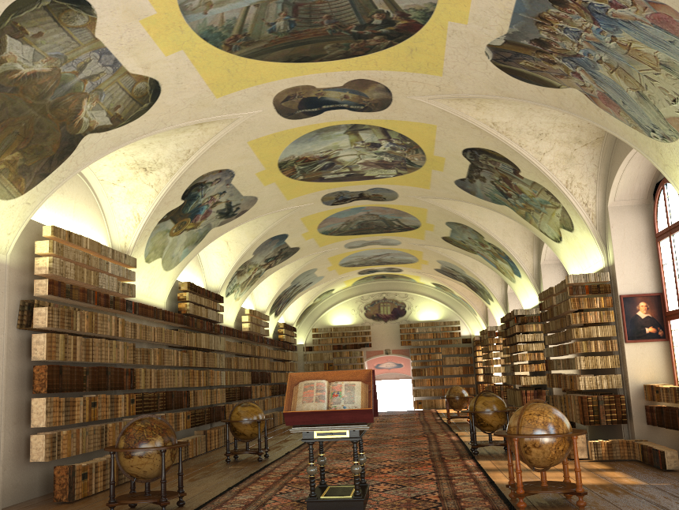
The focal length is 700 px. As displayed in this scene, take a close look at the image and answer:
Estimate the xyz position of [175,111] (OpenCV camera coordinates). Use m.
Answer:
(-3.08, -2.69, 13.03)

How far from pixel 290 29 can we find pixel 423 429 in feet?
54.6

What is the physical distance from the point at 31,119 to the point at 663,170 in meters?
9.82

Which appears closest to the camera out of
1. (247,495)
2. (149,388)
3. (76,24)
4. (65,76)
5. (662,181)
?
(76,24)

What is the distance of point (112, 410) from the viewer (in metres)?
14.2

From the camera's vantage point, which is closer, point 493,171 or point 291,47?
point 291,47

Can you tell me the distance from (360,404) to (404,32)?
6006mm

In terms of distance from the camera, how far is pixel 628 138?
37.3 feet

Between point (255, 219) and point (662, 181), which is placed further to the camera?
point (255, 219)

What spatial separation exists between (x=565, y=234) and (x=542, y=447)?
857cm

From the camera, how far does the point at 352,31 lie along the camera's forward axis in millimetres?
11543

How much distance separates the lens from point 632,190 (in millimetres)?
14956

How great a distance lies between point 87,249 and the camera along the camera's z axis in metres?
13.7

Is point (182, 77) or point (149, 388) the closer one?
point (182, 77)

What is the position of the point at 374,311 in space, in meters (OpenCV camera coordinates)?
(2.02, 3.31, 41.07)

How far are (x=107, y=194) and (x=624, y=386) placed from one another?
12002 millimetres

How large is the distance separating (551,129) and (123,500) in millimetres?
10592

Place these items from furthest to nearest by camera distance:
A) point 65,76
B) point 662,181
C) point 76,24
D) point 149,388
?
point 149,388 → point 662,181 → point 65,76 → point 76,24

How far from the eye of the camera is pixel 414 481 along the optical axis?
12332 mm

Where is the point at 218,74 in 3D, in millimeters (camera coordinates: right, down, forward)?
(-2158, -3200, 12365)

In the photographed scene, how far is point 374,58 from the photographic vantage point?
41.1 ft

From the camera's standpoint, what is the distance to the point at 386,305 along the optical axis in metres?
41.1

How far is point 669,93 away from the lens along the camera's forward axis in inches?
378
